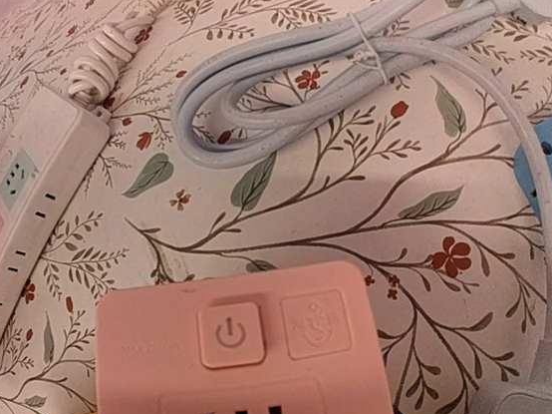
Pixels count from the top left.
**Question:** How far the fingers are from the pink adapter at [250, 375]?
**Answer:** The gap is 5cm.

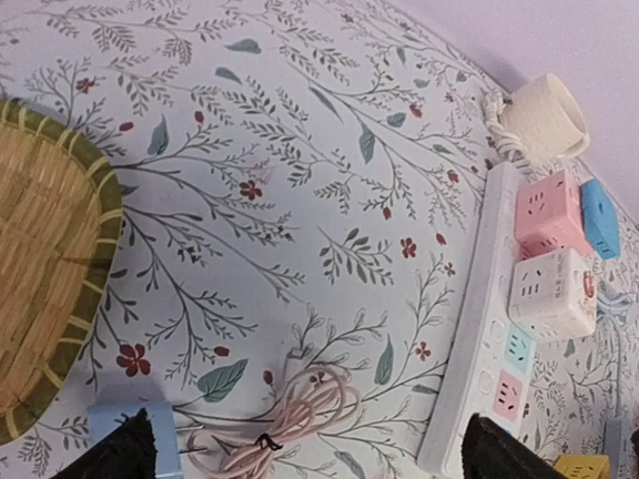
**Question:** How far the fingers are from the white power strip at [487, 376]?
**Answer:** The gap is 20cm.

